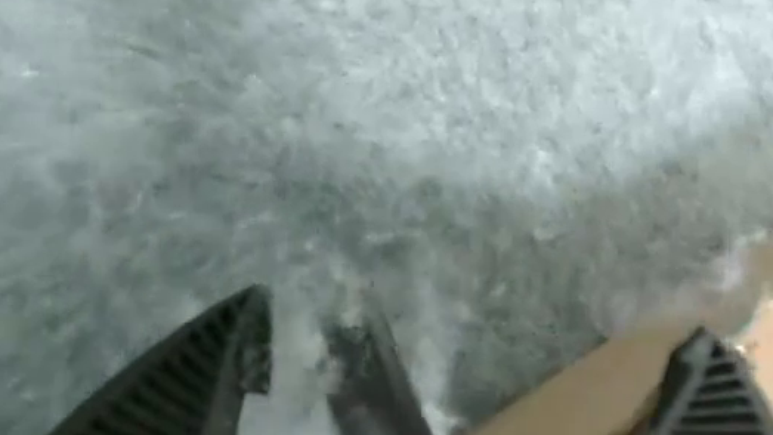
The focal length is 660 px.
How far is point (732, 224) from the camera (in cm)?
20.3
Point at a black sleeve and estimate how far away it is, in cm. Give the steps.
Position in the image: (380, 416)
Opposite edges: (331, 411), (408, 380)
Apparent span = sqrt((408 - 331)^2 + (411 - 380)^2) = 83 px
True span ≈ 1.8 cm
Distance from the camera = focal length * true span / apparent span = 660 * 1.8 / 83 = 14.3 cm
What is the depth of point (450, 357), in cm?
15.6
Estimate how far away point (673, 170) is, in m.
0.20
